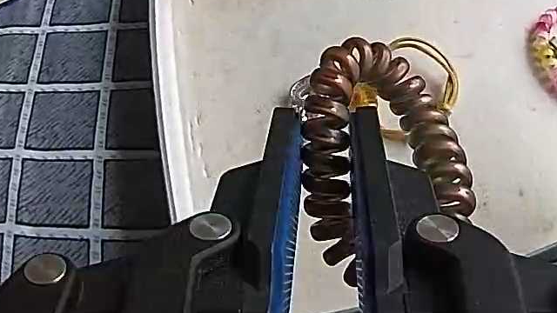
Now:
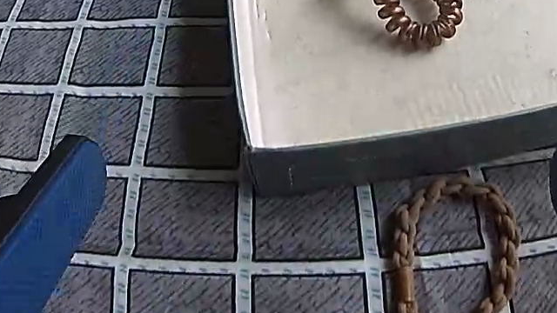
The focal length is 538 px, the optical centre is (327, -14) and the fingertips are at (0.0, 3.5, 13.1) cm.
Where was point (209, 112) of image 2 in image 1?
[154, 256]
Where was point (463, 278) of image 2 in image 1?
out of view
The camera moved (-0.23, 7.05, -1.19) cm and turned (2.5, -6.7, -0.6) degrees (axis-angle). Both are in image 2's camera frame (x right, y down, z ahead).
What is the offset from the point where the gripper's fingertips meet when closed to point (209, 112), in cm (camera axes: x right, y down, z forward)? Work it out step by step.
Match in image 1: (154, 256)
Lens distortion: too large to triangulate
Depth by eye ~ 21.0 cm
Right of the camera ~ -4.8 cm
Down from the camera ~ 5.1 cm
Offset = (right, down, depth) - fingertips = (-4.8, 5.1, 21.0) - (0.0, 3.5, 13.1) = (-4.8, 1.6, 7.9) cm
Between the fingers? no
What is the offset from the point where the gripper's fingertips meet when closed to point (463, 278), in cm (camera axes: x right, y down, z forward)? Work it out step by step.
Match in image 1: out of view, so can't triangulate
Depth by eye ~ 15.9 cm
Right of the camera ~ 4.6 cm
Down from the camera ~ 9.9 cm
Offset = (right, down, depth) - fingertips = (4.6, 9.9, 15.9) - (0.0, 3.5, 13.1) = (4.6, 6.4, 2.8) cm
Between the fingers? no
